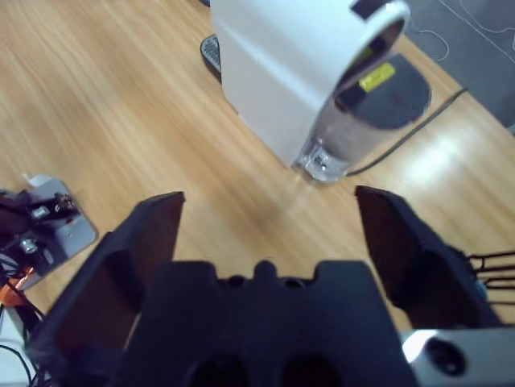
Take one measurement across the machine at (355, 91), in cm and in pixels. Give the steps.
True span ≈ 28.2 cm
Opposite edges: (223, 91), (430, 91)
Span in pixels = 430 − 223 = 207 px
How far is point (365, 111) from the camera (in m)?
0.221
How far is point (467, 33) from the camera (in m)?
1.736
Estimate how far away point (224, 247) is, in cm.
33.3
